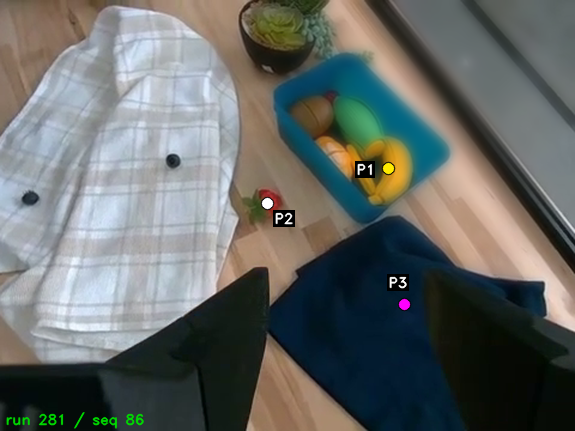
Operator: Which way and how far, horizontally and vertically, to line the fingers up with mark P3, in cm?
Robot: right 8.3 cm; down 17.6 cm
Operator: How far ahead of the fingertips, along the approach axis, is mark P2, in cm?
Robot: 30.5 cm
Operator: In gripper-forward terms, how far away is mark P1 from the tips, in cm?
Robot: 35.9 cm
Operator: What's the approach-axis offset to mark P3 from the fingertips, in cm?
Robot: 25.6 cm
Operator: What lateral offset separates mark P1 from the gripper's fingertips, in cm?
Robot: right 7.7 cm
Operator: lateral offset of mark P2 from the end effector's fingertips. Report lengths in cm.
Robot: left 6.2 cm
